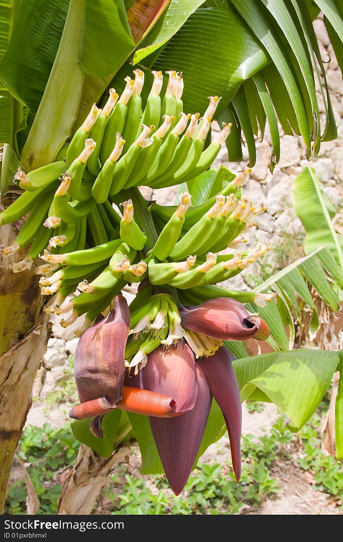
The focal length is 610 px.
Q: what is distance of the green banana near [202, 206] to the camera
(in centimeters)
A: 72.8 centimetres
Q: what's the real distance the spot at [166, 1] to the green banana near [202, 206]
(in centimeters)
A: 24.7 centimetres
Q: How far into the scene is the spot at [78, 258], counting from the camera (centimeters)?
A: 65.8 centimetres
Q: Estimate depth: the spot at [181, 437]. (in centimeters)
A: 64.1 centimetres
